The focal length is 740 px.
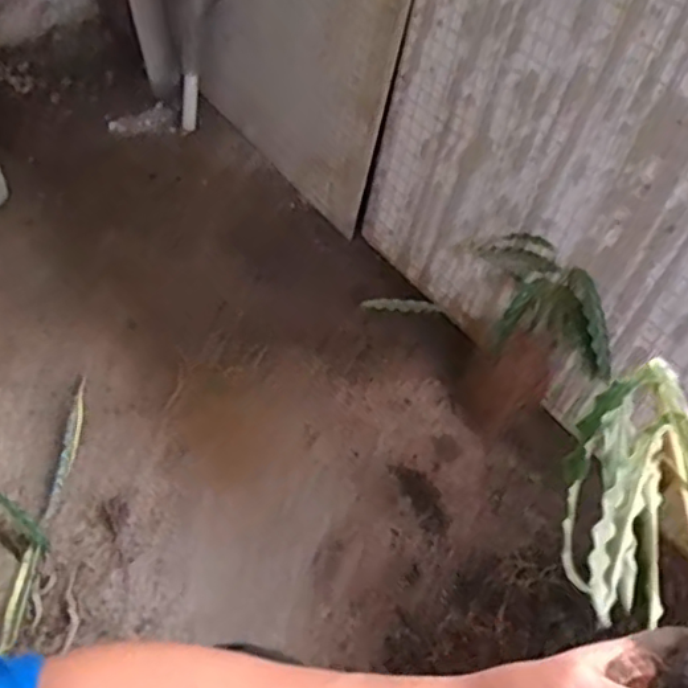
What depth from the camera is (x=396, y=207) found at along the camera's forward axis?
1109 mm

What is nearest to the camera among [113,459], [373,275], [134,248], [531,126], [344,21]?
[531,126]

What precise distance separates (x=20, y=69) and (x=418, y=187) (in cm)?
94.9

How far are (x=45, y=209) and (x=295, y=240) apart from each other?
447 mm

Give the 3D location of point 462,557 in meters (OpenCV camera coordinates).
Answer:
(0.139, 0.251, 0.875)

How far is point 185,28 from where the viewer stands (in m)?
1.323

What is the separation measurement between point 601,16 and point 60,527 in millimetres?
831

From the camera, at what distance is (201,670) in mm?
331

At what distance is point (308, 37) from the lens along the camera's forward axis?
118.9 centimetres

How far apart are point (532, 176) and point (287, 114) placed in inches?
22.39

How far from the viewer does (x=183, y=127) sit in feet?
4.507

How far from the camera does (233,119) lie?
4.706 feet

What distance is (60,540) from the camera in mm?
886

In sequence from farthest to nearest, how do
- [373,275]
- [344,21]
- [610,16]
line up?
[373,275] → [344,21] → [610,16]

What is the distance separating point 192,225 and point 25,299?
30.3cm

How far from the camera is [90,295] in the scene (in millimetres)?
1206

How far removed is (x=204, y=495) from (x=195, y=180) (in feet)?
2.182

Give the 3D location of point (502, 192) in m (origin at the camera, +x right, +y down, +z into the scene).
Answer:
(0.200, -0.192, 0.942)

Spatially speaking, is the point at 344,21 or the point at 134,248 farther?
the point at 134,248

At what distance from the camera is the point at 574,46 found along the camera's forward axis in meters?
0.792

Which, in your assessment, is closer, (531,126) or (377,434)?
(531,126)

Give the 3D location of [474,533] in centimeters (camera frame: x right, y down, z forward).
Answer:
(15.6, 22.8, 89.2)
